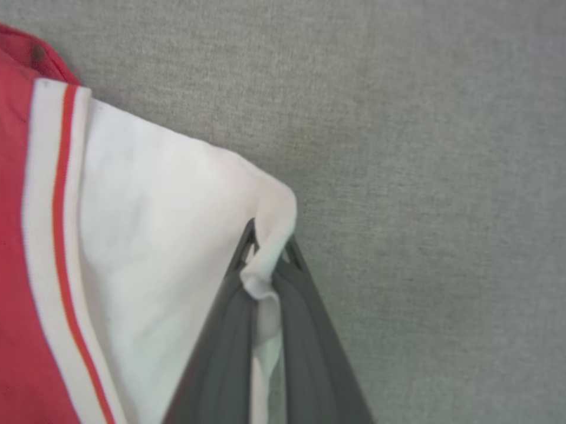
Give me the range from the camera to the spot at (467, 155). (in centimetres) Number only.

14.1

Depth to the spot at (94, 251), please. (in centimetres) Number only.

10.5

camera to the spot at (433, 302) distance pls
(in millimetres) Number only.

141

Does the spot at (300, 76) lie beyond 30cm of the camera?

No.

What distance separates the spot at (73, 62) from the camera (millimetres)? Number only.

115

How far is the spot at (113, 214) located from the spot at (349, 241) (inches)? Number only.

3.9

